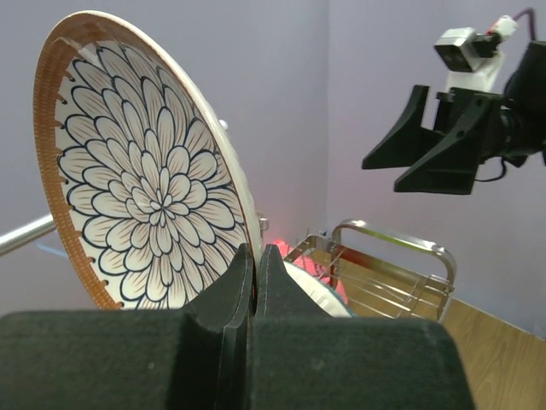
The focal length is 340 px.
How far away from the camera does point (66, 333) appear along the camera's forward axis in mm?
33

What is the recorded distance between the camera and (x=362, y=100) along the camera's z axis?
0.953 meters

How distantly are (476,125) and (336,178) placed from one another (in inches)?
31.68

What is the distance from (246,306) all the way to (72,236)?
20.4cm

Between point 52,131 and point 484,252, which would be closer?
point 52,131

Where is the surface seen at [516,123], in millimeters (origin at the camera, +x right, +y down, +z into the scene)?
(272, -97, 373)

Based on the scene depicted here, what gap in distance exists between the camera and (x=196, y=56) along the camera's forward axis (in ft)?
2.212

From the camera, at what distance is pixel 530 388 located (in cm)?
70.8

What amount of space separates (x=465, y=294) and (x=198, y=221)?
1.015m

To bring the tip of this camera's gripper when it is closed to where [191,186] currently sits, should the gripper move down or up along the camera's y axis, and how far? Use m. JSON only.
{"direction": "up", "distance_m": 0.031}

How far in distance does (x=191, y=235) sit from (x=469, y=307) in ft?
3.112

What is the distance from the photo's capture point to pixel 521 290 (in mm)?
856

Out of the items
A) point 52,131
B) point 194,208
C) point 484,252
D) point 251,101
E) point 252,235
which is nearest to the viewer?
point 252,235

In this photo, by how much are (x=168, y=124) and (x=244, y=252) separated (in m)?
0.089

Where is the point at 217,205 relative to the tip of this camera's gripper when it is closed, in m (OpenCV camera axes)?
(-0.024, -0.021, 0.024)

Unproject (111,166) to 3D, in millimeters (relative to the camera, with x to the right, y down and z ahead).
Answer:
(-109, -29, 222)

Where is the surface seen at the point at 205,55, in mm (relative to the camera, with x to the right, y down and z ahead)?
(-145, -318, 686)

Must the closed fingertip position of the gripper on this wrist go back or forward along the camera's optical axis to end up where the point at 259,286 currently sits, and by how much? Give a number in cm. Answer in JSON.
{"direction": "back", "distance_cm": 5.1}

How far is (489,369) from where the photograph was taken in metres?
0.750

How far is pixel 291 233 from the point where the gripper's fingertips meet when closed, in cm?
97.5

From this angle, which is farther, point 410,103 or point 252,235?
point 410,103

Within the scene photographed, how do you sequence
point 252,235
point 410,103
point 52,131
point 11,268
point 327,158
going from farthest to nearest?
point 327,158
point 11,268
point 410,103
point 52,131
point 252,235

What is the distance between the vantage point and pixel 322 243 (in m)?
0.608

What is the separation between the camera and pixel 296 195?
1.071 meters

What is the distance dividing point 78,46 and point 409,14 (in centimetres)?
82.8

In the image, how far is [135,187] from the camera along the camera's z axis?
218 mm

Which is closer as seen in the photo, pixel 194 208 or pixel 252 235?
pixel 252 235
